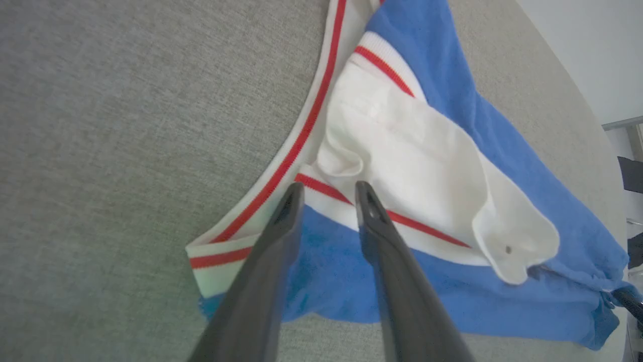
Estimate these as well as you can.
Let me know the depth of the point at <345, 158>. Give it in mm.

Roughly 110 mm from the viewpoint.

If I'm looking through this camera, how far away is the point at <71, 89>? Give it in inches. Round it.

The depth is 3 in.

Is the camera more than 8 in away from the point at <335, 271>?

no

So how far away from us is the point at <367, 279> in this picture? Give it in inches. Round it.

It's 5 in away.

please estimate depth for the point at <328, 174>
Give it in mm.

110 mm from the camera.

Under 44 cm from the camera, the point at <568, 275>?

yes

